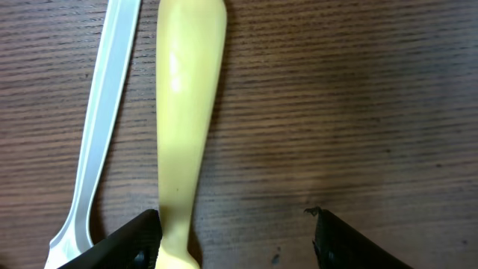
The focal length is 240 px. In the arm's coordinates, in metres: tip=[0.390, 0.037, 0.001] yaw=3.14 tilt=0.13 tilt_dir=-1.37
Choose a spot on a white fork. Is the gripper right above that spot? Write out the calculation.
White fork: at (70, 243)
Going straight down, the gripper lands at: (238, 201)
Error right in the picture ≈ -0.077 m
Error up in the picture ≈ -0.021 m
Picture right, in the arm's axes = (cos(yaw), sin(yaw)) = (cos(3.14), sin(3.14)) = (-1.000, 0.002)
Picture up, in the arm's axes = (-sin(yaw), cos(yaw)) = (-0.002, -1.000)
Move = error right · picture right + error up · picture up = -0.077 · (-1.000, 0.002) + (-0.021) · (-0.002, -1.000) = (0.077, 0.021) m
New position = tip + move = (0.390, 0.037) + (0.077, 0.021) = (0.467, 0.058) m
Distance to move = √(0.077² + 0.021²) = 0.080 m
Lined up (within 0.02 m)? 0.080 ≥ 0.02, so no
